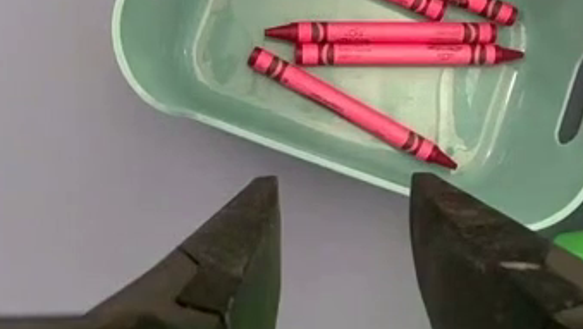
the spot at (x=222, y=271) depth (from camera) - 70 millimeters.
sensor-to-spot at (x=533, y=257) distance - 73 millimeters.
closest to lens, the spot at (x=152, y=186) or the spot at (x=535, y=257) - The spot at (x=535, y=257).
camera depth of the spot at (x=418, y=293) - 231 millimeters.
